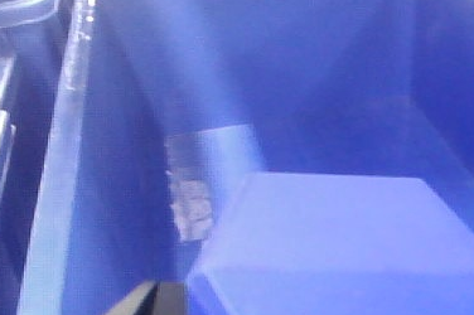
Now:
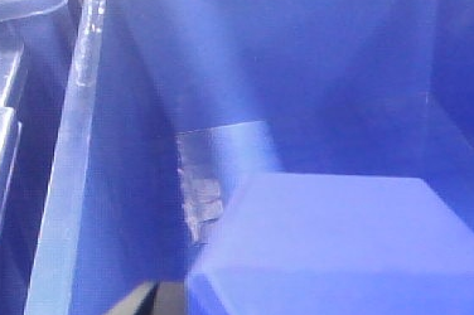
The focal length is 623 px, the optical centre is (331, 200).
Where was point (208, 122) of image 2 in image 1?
[195, 126]
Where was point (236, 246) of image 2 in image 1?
on the gripper
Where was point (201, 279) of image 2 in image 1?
on the gripper
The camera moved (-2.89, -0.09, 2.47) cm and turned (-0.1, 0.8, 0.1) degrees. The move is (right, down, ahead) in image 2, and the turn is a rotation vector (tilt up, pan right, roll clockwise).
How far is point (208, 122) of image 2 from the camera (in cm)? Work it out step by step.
Same point in image 1: (195, 126)
Lens distortion: small
Without the rotation = (195, 126) rotated by (0.1, -0.8, -0.1) degrees = (186, 125)
Shift in x = 186 - 208 = -22 px
Pixels from centre = 186 - 331 = -145 px
Depth = (focal length · move right - pixels from centre · move ahead) / shift = (623 · (-2.89) - (-145) · 2.47) / (-22) = (-1800.47 - (-358.15)) / (-22) = -1442.32 / (-22) = 65.6 cm
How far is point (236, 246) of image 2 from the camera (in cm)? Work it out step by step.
Same point in image 1: it moves with the camera, so can't triangulate
Depth ≈ 8.5 cm
